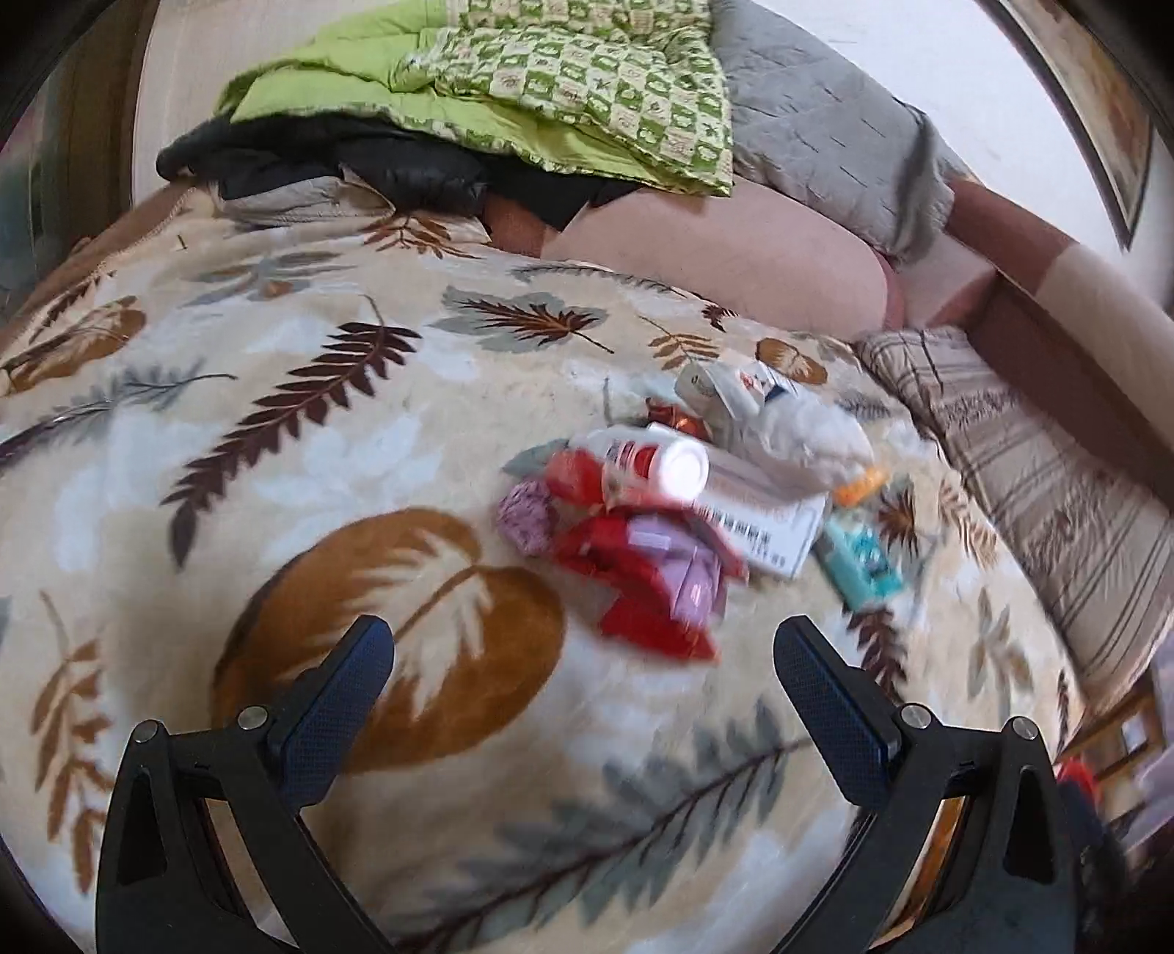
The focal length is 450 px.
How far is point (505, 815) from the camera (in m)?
0.122
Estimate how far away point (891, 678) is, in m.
0.212
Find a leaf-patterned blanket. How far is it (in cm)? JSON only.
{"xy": [258, 439], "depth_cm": 19.0}
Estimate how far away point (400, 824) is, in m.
0.108
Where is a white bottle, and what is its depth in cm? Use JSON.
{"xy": [670, 461], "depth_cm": 18.9}
